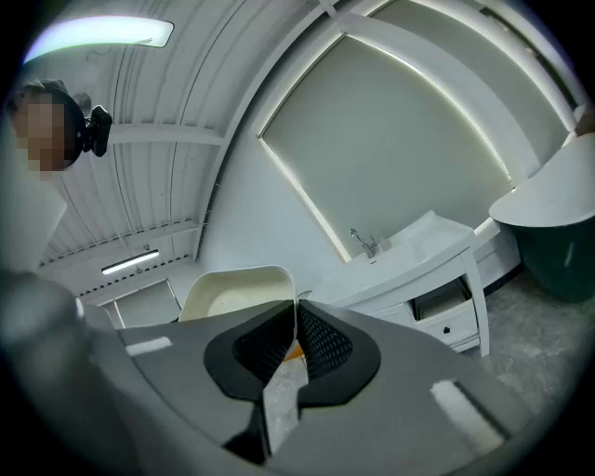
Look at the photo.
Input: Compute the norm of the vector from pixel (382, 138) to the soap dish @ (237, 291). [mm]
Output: They're about 1253 millimeters apart.
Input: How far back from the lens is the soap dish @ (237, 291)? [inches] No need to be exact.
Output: Around 5 inches.
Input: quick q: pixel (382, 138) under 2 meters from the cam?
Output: Yep
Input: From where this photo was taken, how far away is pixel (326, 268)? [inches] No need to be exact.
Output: Around 49 inches.
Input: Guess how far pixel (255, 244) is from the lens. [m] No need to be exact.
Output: 1.75 meters from the camera.
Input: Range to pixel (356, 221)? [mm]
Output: Roughly 1118 millimeters from the viewpoint.
